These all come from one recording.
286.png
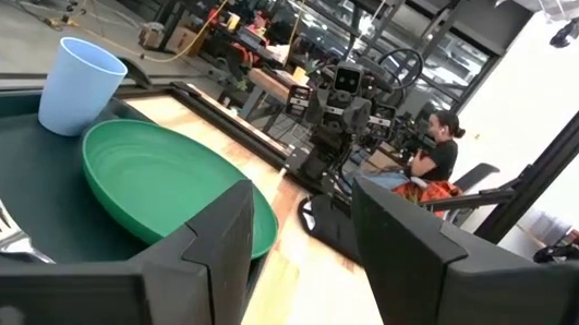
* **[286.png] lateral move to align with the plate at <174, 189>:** 13.1 centimetres left.
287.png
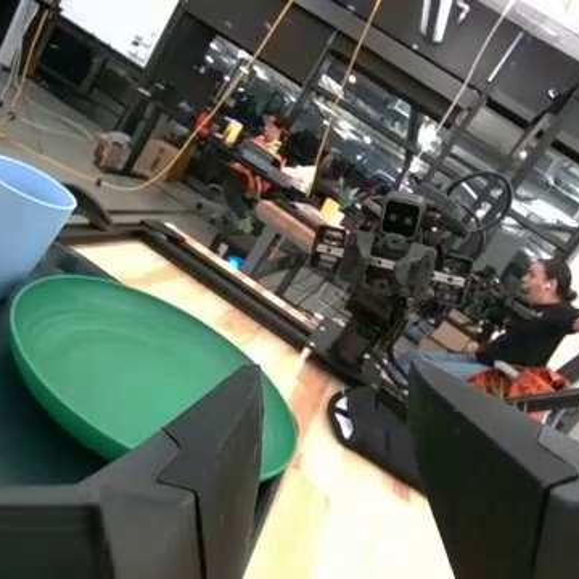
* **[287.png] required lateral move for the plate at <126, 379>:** Left.
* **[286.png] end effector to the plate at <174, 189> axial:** 29.8 centimetres.
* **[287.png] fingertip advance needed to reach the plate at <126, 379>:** 28.4 centimetres.
